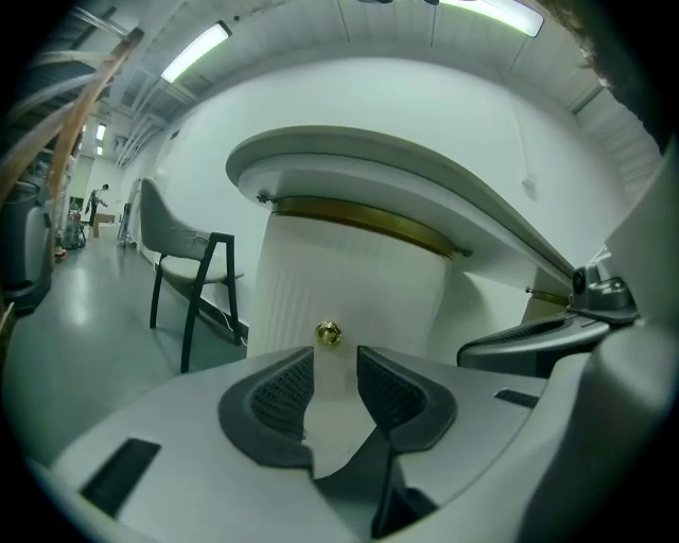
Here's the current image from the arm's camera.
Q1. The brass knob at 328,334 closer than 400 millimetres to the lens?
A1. yes

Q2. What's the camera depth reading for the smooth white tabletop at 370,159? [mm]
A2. 112 millimetres

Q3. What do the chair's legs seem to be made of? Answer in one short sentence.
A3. They seem to be made of dark metal.

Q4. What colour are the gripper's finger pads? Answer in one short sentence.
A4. The finger pads are black.

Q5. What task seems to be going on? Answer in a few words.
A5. Reaching for a cabinet knob

